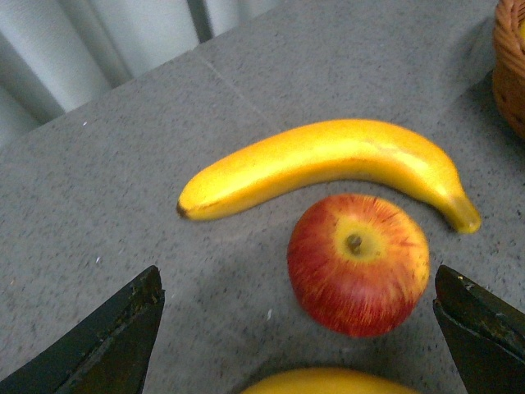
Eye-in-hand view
**Question:** In which lateral direction, left or right, does the banana @ x=362, y=149 sit relative to the gripper?
**Answer:** right

**Question:** How far must the arm move sideways so the gripper is aligned with the apple @ x=359, y=260? No need to be exact.
**Answer:** 3 cm to the right

**Question:** How deep is the apple @ x=359, y=260 relative to the fingertips, in the gripper's pointing direction? No need to be exact.
**Answer:** 4 cm

